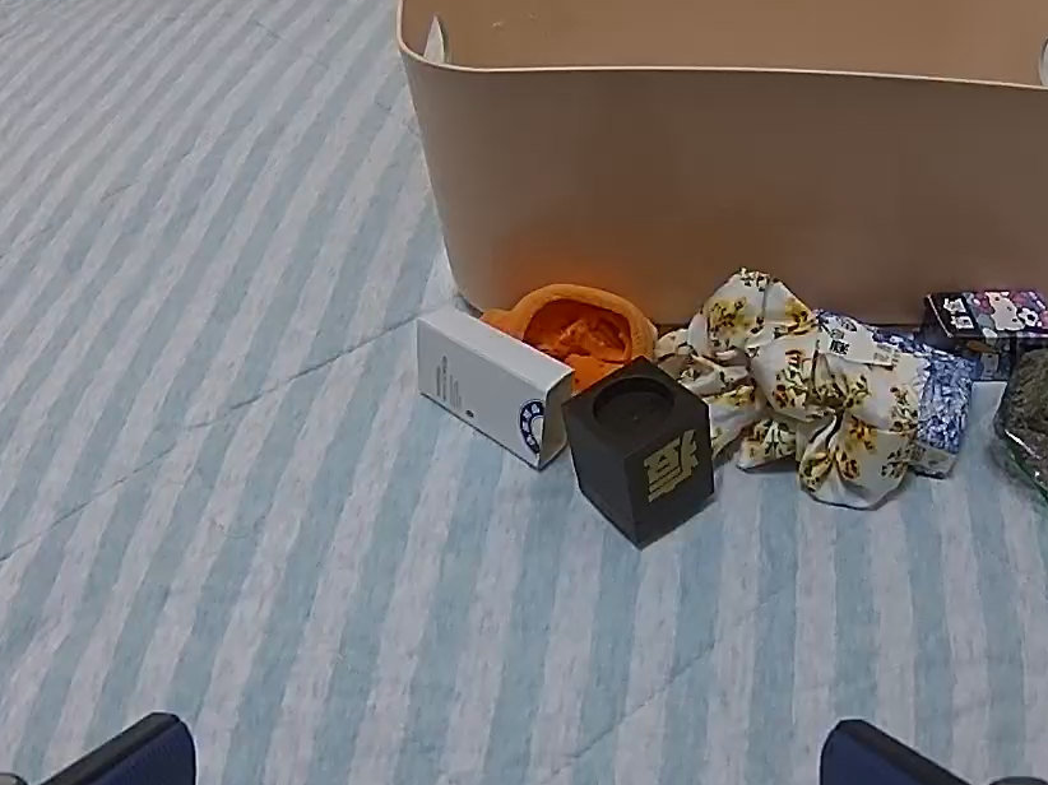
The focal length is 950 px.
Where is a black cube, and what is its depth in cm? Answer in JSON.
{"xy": [639, 453], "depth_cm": 27.0}
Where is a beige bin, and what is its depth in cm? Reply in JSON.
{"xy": [777, 163], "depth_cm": 28.7}
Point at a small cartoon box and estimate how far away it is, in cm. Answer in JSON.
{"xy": [993, 316], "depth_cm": 32.1}
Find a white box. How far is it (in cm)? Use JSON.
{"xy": [491, 385], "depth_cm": 31.4}
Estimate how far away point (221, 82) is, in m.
0.503
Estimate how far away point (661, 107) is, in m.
0.273
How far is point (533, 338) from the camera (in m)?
0.335
